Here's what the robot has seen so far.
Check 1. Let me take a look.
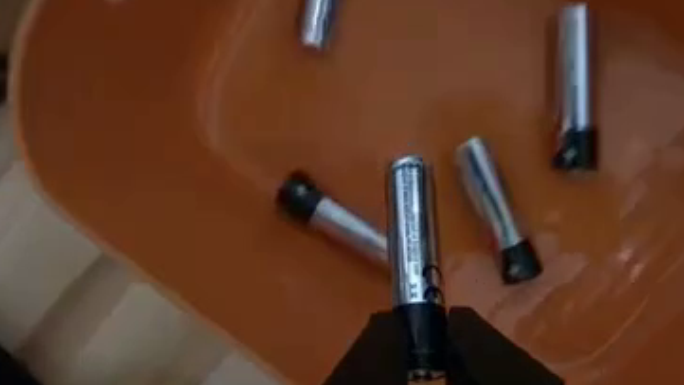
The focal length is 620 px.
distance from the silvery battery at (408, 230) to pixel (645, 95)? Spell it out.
Twelve centimetres.
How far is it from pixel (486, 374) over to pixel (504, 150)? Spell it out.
Fourteen centimetres.
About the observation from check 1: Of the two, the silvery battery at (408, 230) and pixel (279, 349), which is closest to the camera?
The silvery battery at (408, 230).
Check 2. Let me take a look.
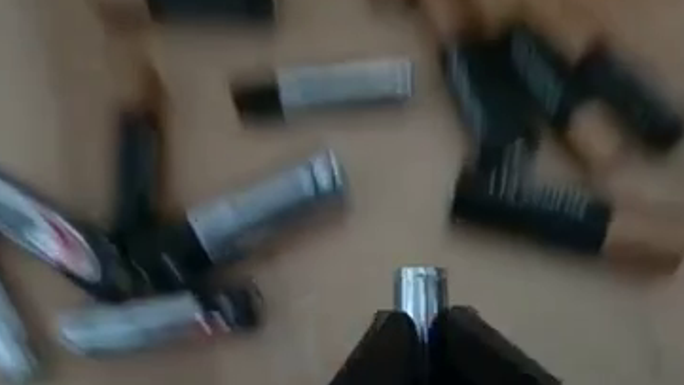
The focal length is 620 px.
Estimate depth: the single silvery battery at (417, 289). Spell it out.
Ten centimetres.
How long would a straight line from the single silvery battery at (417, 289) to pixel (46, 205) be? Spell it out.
Nine centimetres.
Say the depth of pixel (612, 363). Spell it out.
Thirteen centimetres.
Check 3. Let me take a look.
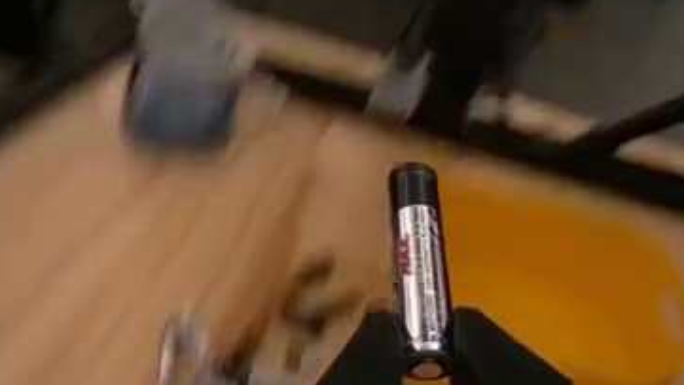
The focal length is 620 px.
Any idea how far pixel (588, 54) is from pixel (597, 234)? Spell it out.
Three hundred twenty-nine centimetres.
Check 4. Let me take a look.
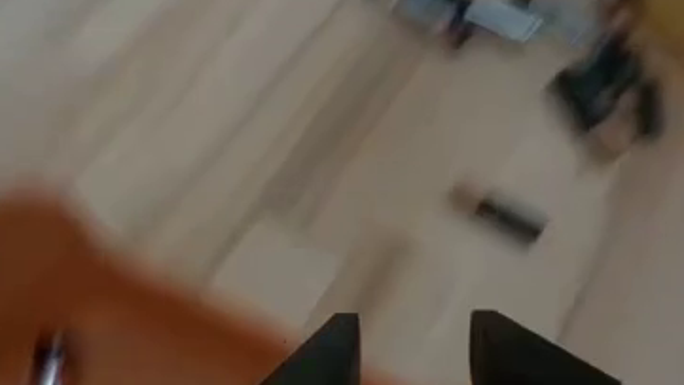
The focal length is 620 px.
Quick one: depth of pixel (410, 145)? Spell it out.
Twenty-eight centimetres.
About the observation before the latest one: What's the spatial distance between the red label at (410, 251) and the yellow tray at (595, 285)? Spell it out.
Forty-two centimetres.
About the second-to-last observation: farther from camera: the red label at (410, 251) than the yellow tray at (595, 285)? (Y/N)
N.
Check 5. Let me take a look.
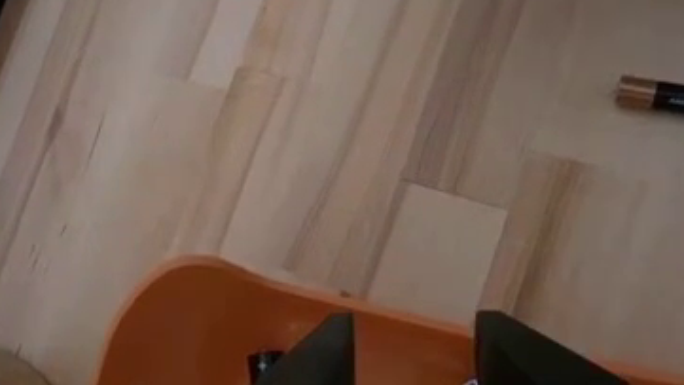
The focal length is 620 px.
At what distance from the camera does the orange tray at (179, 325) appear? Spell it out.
Twenty centimetres.
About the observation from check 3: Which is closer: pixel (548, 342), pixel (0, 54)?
Pixel (548, 342).
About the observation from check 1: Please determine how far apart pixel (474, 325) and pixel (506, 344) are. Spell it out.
One centimetre.
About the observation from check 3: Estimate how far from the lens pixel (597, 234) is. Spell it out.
Forty-seven centimetres.
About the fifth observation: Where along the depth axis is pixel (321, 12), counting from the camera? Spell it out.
Twenty-eight centimetres.
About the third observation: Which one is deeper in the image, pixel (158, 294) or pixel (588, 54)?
Pixel (588, 54).
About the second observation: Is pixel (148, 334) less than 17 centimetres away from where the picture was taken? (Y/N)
Y.
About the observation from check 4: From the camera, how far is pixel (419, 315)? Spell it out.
Twenty-five centimetres.
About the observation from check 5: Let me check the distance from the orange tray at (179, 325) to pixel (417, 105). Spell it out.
Thirteen centimetres.
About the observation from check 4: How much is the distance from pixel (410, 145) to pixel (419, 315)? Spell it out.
Eight centimetres.
